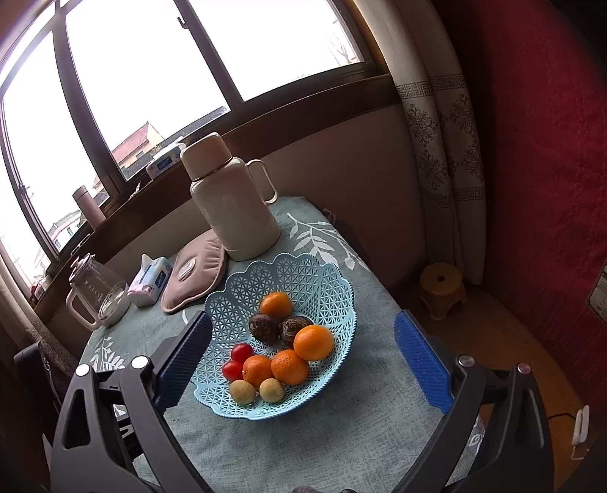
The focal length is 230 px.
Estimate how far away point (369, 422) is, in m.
0.159
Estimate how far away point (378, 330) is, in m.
0.234
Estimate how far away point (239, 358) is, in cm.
25.2
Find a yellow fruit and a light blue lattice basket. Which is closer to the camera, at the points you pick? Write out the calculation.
Yellow fruit: pixel (313, 344), depth ≈ 21.1 cm
Light blue lattice basket: pixel (319, 291), depth ≈ 29.0 cm
Compare the depths: 21.1 < 29.0
Answer: yellow fruit
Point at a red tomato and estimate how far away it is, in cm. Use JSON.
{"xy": [241, 351], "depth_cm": 25.6}
